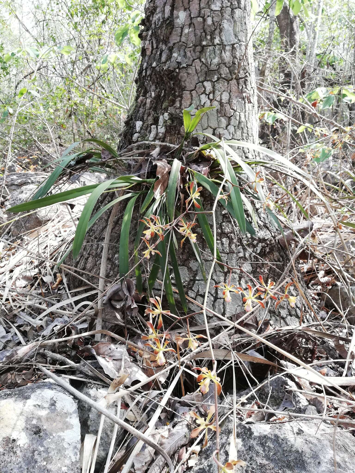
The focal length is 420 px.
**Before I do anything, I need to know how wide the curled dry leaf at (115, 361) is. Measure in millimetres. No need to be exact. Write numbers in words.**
sixty-six millimetres

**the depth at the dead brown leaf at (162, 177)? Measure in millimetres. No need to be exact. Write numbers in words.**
nine hundred thirty-four millimetres

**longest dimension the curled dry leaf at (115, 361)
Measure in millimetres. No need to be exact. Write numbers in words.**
one hundred thirty-nine millimetres

